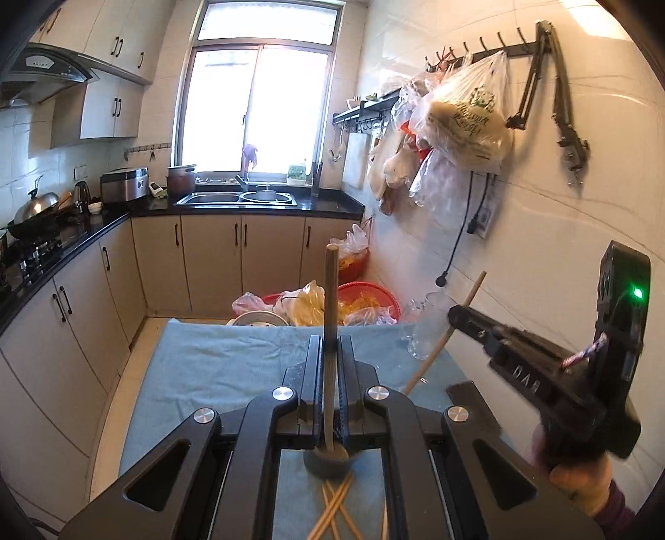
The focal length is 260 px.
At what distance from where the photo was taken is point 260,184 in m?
1.75

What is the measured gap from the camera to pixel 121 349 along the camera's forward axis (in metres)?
1.05

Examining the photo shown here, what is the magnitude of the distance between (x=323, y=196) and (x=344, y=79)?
3.196 feet

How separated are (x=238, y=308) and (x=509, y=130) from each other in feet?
3.41

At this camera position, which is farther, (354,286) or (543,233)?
(354,286)

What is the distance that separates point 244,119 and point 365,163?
40.35 inches

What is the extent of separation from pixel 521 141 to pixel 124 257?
1.82 meters

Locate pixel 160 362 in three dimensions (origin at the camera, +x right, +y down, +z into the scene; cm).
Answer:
(-35.4, 17.8, 42.4)

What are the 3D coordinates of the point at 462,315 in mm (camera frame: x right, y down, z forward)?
(102, 30, 178)

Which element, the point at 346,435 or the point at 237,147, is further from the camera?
the point at 237,147

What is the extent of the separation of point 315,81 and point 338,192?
95.6 centimetres

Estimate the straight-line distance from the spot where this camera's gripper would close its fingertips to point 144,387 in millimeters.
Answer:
458

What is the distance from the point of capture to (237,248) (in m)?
1.43

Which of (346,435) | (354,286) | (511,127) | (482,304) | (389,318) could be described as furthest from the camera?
(354,286)

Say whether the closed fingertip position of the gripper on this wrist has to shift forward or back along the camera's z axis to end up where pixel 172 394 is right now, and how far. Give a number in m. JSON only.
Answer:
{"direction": "forward", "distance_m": 0.238}

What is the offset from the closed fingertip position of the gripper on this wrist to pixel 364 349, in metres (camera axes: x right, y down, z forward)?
(0.080, 0.135, 0.454)

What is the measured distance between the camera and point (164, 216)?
4.013 feet

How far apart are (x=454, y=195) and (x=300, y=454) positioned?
29.54 inches

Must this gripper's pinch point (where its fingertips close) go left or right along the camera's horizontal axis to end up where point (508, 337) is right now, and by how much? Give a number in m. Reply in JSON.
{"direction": "right", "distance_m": 0.108}

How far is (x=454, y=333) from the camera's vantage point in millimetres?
727

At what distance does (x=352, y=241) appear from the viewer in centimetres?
131.8

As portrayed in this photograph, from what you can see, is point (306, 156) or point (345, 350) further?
point (306, 156)

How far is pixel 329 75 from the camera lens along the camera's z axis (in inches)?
59.48

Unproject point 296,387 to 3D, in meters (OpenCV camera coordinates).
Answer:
(-0.012, 0.040, 0.086)

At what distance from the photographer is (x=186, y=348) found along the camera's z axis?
48.0 centimetres

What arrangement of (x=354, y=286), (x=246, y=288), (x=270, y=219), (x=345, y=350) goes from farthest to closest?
(x=246, y=288)
(x=270, y=219)
(x=354, y=286)
(x=345, y=350)

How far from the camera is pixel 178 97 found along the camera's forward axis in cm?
131.0
